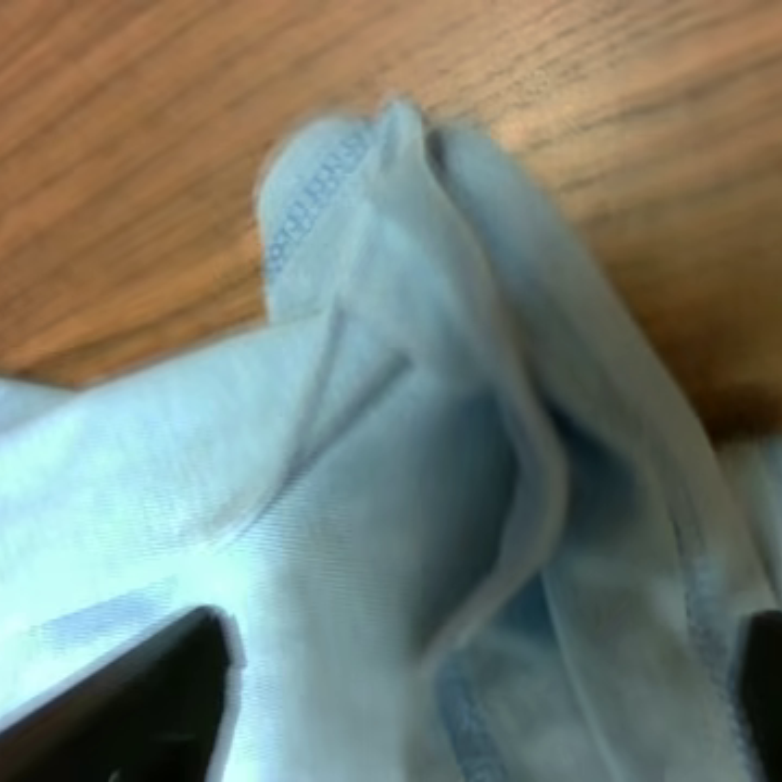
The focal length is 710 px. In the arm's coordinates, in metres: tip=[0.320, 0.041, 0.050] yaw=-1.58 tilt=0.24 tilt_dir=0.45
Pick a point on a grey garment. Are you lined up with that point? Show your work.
Grey garment: pixel (407, 476)
Spot straight below the gripper: (514, 494)
Error right in the image ≈ -0.023 m
Error up in the image ≈ 0.003 m
Image right, in the arm's axes = (cos(yaw), sin(yaw)) = (cos(-1.58), sin(-1.58)) = (-0.009, -1.000)
Image up, in the arm's axes = (-sin(yaw), cos(yaw)) = (1.000, -0.009)
Move = error right × image right + error up × image up = -0.023 × (-0.009, -1.000) + 0.003 × (1.000, -0.009) = (0.003, 0.023) m
Target = tip + move = (0.320, 0.041) + (0.003, 0.023) = (0.323, 0.064) m
Distance to move = √(0.003² + 0.023²) = 0.023 m
Lined up (within 0.02 m)? 0.023 ≥ 0.02, so no
